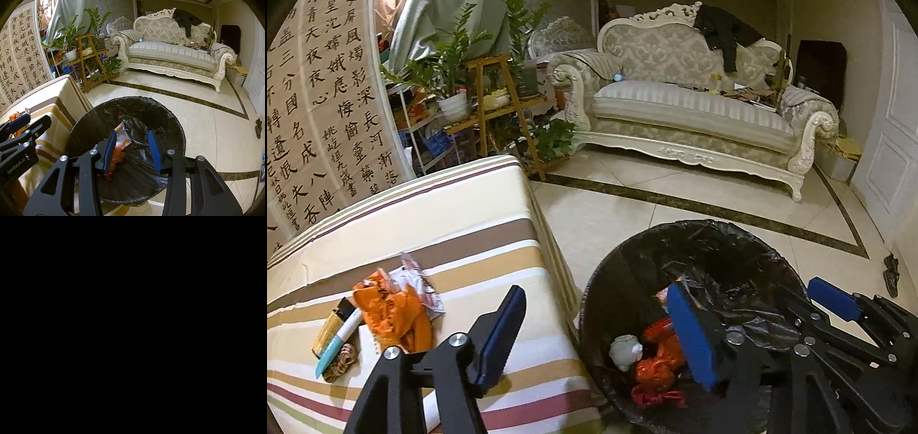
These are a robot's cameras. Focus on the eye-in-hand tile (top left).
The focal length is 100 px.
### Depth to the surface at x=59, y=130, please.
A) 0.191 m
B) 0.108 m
A

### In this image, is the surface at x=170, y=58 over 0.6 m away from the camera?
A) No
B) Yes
B

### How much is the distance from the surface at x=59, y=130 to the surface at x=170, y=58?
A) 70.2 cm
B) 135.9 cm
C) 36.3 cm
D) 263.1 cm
B

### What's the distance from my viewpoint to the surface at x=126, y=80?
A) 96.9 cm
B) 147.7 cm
B

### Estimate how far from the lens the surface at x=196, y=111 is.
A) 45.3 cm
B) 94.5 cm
B

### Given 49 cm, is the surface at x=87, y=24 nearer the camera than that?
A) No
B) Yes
A

